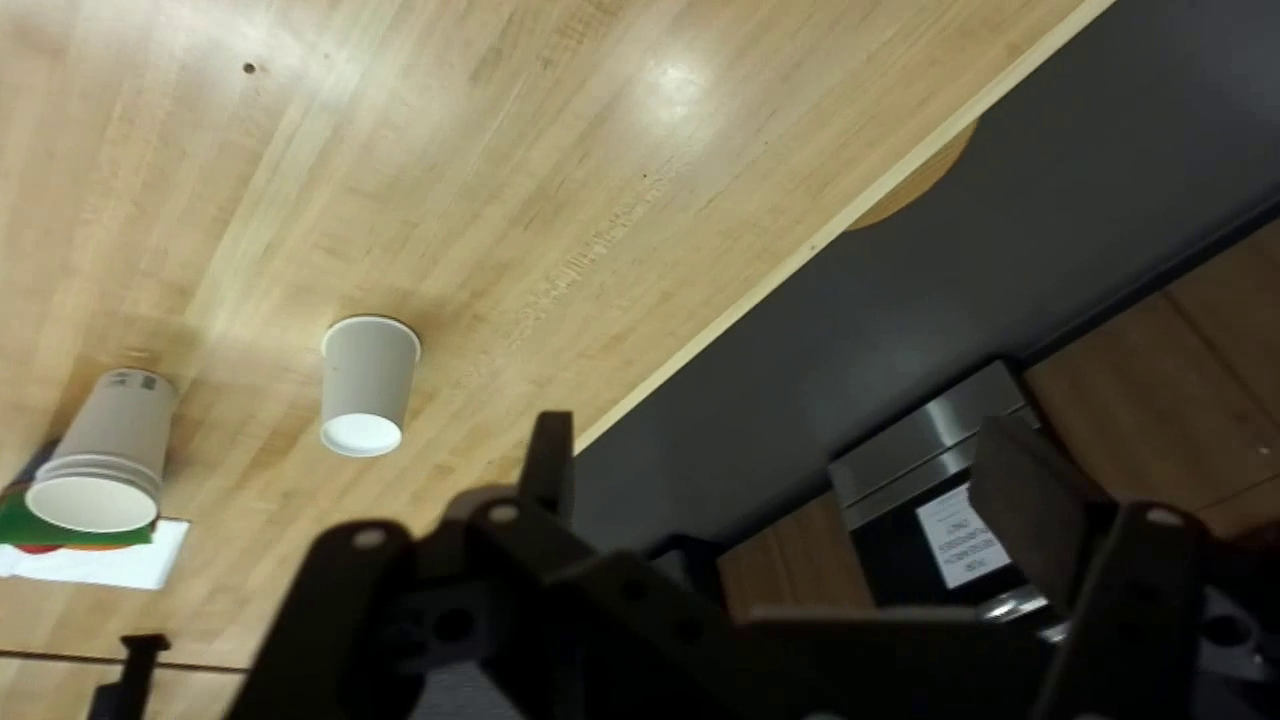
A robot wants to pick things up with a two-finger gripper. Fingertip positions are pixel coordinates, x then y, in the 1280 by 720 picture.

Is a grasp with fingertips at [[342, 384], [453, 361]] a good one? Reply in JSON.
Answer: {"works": false, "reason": "finger_hits_object"}

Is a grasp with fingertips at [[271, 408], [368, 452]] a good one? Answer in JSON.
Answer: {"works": false, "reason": "misses"}

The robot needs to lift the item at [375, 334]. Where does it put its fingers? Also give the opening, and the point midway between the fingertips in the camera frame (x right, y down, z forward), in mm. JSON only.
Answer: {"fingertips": [[308, 394], [419, 406]], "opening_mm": 81, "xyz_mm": [-213, 31, 566]}

